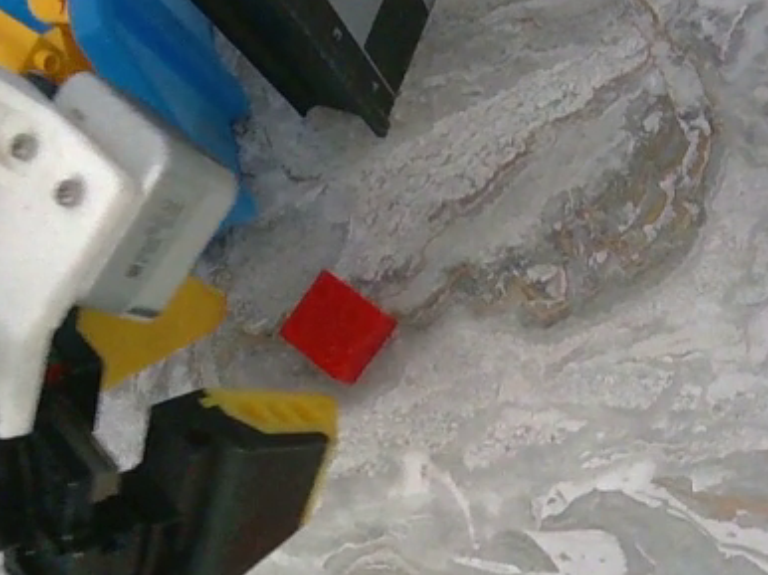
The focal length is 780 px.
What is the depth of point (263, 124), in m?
0.347
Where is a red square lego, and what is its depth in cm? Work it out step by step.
Pixel: (337, 327)
Edges: (301, 303), (373, 356)
Size in pixels = sqrt((373 - 301)**2 + (356 - 303)**2) = 89 px
True size ~ 3.5 cm
Distance = focal length * true size / size in pixels = 780 * 3.5 / 89 = 30.7 cm
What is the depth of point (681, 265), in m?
0.285
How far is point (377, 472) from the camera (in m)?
0.305
